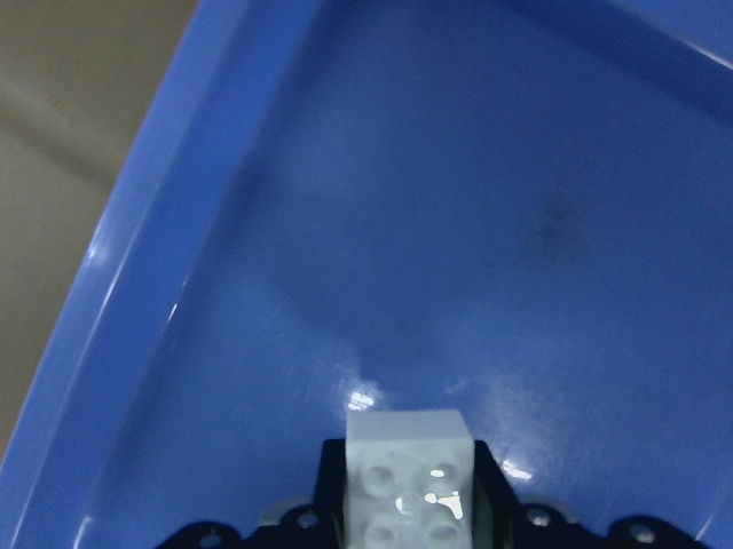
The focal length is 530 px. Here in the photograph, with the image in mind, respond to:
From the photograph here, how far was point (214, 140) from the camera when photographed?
175 millimetres

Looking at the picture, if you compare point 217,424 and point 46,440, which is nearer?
point 46,440

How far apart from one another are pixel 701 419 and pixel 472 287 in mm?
97

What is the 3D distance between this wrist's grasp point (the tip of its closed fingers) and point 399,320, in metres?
0.057

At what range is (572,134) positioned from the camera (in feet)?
0.608

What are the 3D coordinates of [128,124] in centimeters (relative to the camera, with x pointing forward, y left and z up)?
(19.9, 9.0, 5.7)

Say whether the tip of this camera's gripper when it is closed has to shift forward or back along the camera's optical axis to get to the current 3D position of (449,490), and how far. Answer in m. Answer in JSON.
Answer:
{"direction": "back", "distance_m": 0.023}

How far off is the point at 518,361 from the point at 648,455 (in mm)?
61

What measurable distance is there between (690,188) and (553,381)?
0.083m

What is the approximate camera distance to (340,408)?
20.6 centimetres

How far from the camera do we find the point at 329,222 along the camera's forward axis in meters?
0.196

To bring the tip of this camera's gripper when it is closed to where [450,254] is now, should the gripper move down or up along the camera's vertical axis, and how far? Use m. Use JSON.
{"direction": "up", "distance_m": 0.066}

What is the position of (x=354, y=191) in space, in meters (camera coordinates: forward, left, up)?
(0.194, 0.005, 0.031)

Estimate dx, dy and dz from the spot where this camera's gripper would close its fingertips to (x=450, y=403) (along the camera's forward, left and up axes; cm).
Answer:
(4.2, -1.8, 0.9)

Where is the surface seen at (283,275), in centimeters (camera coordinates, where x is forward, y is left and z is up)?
(20.1, 3.2, 0.1)

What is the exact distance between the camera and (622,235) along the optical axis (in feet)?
0.618

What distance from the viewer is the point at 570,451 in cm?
20.1

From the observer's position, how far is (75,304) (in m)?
0.177

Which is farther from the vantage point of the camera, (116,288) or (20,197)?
(20,197)

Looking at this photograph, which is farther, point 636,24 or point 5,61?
point 5,61

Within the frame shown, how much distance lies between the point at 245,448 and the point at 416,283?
95 mm

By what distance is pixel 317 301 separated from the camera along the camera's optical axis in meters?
0.201

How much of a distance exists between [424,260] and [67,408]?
0.137 meters

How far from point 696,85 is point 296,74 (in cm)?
13.7

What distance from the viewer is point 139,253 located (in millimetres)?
175
